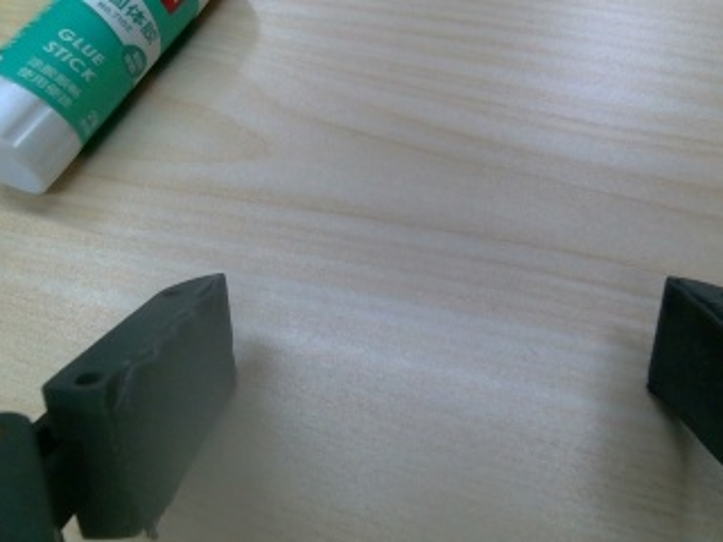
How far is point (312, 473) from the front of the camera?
0.093 meters

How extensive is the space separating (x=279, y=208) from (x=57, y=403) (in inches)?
2.90

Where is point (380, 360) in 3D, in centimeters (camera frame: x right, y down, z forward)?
(0.4, 1.9, 10.2)

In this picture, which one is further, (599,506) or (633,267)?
(633,267)

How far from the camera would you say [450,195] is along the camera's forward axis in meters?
0.121

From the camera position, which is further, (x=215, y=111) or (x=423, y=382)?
(x=215, y=111)

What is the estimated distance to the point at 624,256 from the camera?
0.360 feet

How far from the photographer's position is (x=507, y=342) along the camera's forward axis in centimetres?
10.2

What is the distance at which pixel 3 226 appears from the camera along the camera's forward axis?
12.4cm

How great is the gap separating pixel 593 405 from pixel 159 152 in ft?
0.396

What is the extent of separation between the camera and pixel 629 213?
11.5cm

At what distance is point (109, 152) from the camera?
0.438 feet

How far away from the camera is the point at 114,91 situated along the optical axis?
0.129 meters

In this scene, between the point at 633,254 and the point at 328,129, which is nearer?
the point at 633,254

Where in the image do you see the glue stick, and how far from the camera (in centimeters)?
(66, 73), 11.9 centimeters

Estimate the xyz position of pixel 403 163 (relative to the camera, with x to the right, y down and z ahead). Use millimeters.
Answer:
(11, -28, 126)

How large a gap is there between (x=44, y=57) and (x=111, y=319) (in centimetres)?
6.2

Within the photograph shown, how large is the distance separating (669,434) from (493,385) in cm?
3.5
